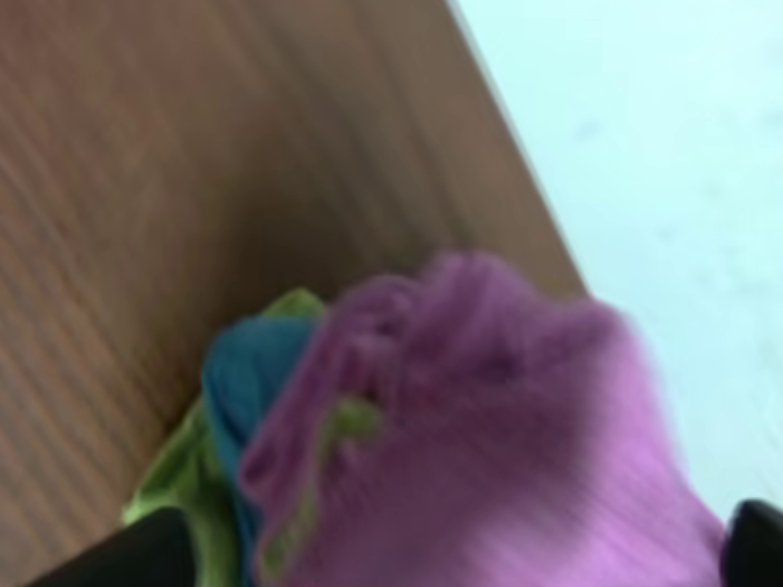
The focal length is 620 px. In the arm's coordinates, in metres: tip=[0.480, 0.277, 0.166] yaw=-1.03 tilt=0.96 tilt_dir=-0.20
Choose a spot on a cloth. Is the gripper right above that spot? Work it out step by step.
Cloth: at (257, 350)
Spot straight below the gripper: (107, 472)
Offset right in the image ≈ 0.032 m
Offset up in the image ≈ 0.043 m
Image right, in the arm's axes = (cos(yaw), sin(yaw)) = (cos(-1.03), sin(-1.03)) = (0.515, -0.857)
Image up, in the arm's axes = (-sin(yaw), cos(yaw)) = (0.857, 0.515)
Move = offset right × image right + offset up × image up = 0.032 × (0.515, -0.857) + 0.043 × (0.857, 0.515) = (0.053, -0.005) m
New position = tip + move = (0.480, 0.277) + (0.053, -0.005) = (0.533, 0.272) m
Length of the move = √(0.053² + (-0.005)²) = 0.053 m
Lined up (within 0.02 m)? 0.053 ≥ 0.02, so no
